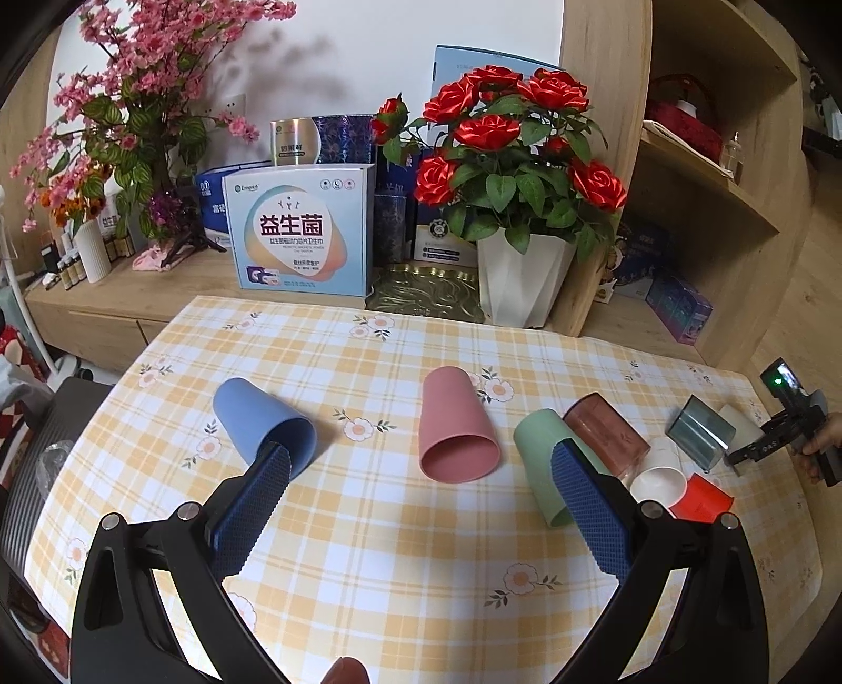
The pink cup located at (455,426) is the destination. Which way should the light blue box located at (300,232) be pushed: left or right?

Right

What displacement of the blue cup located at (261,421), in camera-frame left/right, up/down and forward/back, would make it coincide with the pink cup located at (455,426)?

Right: 159 millimetres, down: 4 millimetres, forward: 18 millimetres

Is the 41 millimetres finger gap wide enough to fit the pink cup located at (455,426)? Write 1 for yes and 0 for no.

0

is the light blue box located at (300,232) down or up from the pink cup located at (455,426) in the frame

Up

